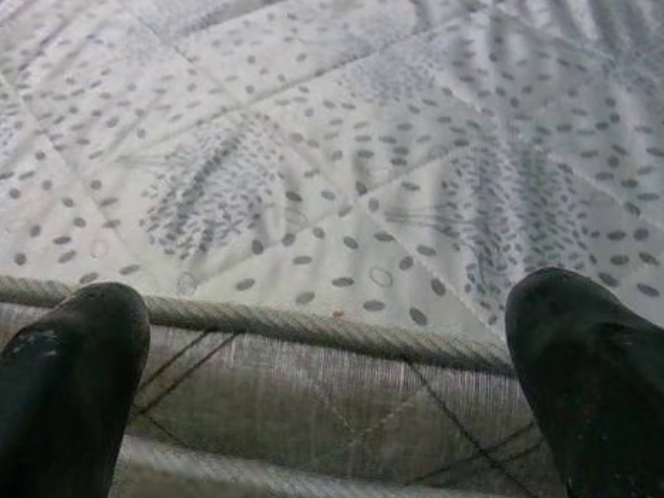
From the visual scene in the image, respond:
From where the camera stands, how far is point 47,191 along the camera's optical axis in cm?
28.2

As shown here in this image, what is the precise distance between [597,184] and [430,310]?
0.366ft

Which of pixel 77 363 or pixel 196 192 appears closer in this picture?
pixel 77 363

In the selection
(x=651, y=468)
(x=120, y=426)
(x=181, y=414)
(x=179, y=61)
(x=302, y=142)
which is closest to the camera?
(x=651, y=468)

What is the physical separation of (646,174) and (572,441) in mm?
241

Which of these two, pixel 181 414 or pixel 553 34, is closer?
pixel 181 414

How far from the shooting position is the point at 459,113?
1.040ft

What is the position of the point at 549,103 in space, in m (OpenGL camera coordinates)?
(0.116, 0.078, -0.322)

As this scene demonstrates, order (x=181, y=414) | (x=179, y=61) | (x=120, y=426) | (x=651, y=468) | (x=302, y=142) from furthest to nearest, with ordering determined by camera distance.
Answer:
(x=179, y=61), (x=302, y=142), (x=181, y=414), (x=120, y=426), (x=651, y=468)

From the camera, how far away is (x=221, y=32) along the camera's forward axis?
15.09 inches

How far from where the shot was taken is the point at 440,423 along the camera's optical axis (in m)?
0.219

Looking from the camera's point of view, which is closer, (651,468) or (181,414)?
(651,468)

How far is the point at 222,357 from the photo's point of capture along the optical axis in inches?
8.99

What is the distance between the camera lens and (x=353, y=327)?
0.228m

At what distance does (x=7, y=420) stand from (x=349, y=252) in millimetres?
200

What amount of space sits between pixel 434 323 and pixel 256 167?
0.122 meters

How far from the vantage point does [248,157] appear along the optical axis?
295mm

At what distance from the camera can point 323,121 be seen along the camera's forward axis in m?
0.313

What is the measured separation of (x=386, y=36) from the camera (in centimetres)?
37.4

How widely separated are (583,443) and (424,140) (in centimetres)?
23.9

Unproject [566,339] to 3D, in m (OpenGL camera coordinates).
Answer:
(0.032, -0.013, -0.082)

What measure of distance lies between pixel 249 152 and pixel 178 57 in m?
0.110

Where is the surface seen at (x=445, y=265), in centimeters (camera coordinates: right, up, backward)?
(4.7, -0.7, -24.6)
